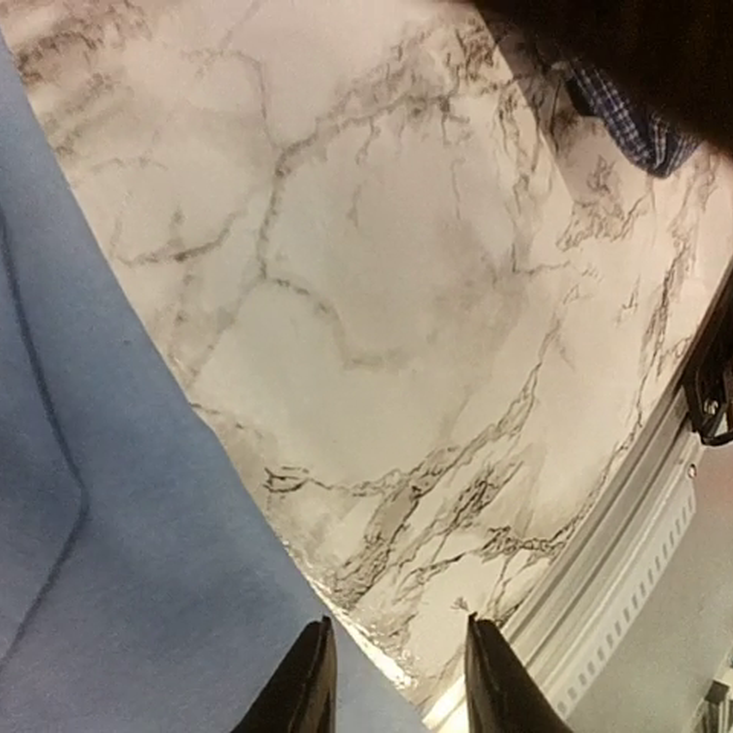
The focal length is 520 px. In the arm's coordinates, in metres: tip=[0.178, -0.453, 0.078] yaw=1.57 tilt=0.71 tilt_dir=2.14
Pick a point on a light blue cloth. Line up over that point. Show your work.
Light blue cloth: pixel (96, 579)
Where the gripper would land: (291, 558)
Error right in the picture ≈ -0.054 m
Error up in the picture ≈ 0.003 m
Picture right, in the arm's axes = (cos(yaw), sin(yaw)) = (cos(1.57), sin(1.57)) = (0.001, 1.000)
Picture up, in the arm's axes = (-sin(yaw), cos(yaw)) = (-1.000, 0.001)
Move = error right × picture right + error up × picture up = -0.054 × (0.001, 1.000) + 0.003 × (-1.000, 0.001) = (-0.003, -0.054) m
Target = tip + move = (0.178, -0.453) + (-0.003, -0.054) = (0.175, -0.507) m
Length of the move = √((-0.003)² + (-0.054)²) = 0.054 m
Already lined up (within 0.02 m)? 0.054 ≥ 0.02, so no
